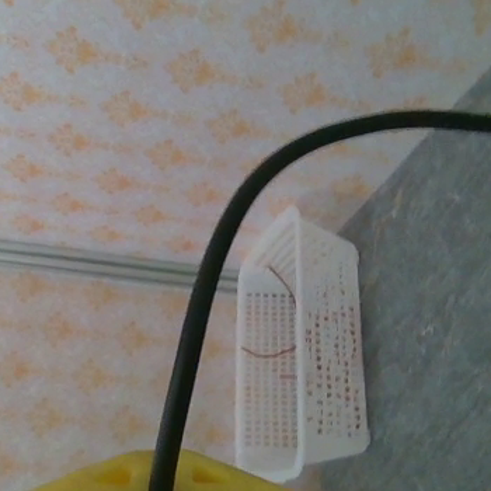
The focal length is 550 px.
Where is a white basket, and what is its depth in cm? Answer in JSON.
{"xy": [302, 394], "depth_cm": 62.1}
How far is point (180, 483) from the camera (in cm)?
7.7
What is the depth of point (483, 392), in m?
0.488
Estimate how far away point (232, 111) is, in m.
0.618
